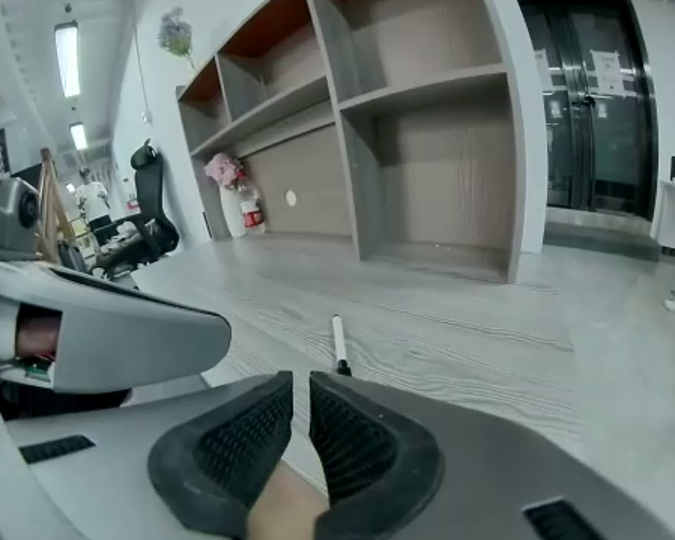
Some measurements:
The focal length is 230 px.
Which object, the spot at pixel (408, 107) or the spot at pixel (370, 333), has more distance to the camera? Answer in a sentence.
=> Between the spot at pixel (370, 333) and the spot at pixel (408, 107), the one that lies farther from the camera is the spot at pixel (408, 107).
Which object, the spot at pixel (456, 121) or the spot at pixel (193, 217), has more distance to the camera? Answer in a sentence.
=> Between the spot at pixel (193, 217) and the spot at pixel (456, 121), the one that lies farther from the camera is the spot at pixel (193, 217).
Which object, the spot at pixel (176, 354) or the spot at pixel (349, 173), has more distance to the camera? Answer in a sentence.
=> Between the spot at pixel (349, 173) and the spot at pixel (176, 354), the one that lies farther from the camera is the spot at pixel (349, 173).
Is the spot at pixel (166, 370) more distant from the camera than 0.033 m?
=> yes
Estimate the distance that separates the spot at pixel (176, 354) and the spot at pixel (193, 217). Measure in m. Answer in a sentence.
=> The segment joining the spot at pixel (176, 354) and the spot at pixel (193, 217) has a length of 1.419 m.
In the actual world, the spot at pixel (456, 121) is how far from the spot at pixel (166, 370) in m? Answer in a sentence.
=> The estimated distance from the spot at pixel (166, 370) to the spot at pixel (456, 121) is 0.487 m.
